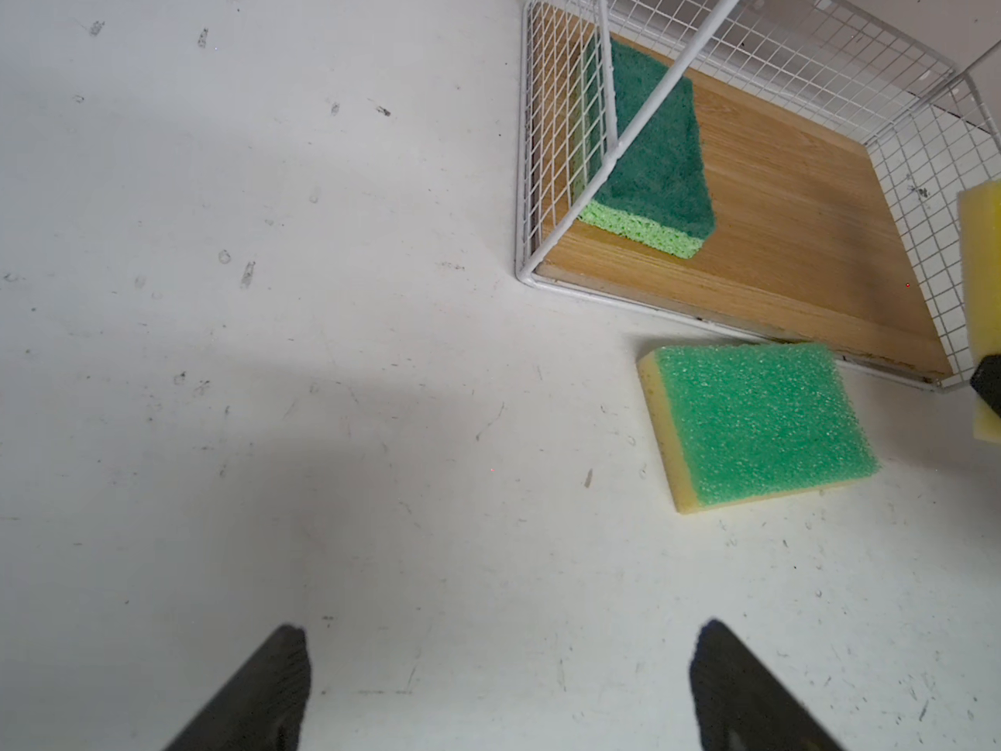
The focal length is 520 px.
Q1. The green sponge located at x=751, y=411 lands on which side, right or left, if the image is flipped side-to-side? Return JSON.
A1. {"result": "left"}

Q2. With sorted(objs, key=lambda o: o.x), would the green sponge appear after or before a detection at the image's centre column? Return JSON.
A2. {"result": "after"}

